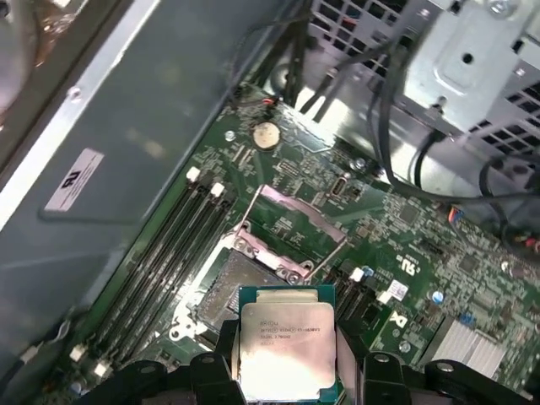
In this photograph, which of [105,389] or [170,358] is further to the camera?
[170,358]

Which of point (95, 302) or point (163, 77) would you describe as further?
point (95, 302)

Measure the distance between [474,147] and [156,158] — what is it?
24.7cm

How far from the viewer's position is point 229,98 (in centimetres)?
23.9

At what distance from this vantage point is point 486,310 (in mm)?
250

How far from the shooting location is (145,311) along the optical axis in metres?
0.24

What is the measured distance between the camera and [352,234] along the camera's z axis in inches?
9.92

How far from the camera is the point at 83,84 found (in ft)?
0.34

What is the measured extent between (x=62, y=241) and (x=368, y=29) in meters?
0.23

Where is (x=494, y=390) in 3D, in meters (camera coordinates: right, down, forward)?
(0.064, 0.052, 0.094)

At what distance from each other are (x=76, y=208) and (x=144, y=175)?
55mm

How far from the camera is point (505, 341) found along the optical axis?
0.25 metres

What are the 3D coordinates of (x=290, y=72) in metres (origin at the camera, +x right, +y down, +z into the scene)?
(0.018, -0.107, 0.267)

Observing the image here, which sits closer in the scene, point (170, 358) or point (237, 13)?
point (237, 13)

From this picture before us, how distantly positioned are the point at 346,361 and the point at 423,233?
15.5cm

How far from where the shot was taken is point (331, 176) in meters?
0.26

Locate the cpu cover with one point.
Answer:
(294,226)

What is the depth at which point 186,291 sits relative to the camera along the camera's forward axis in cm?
24.6
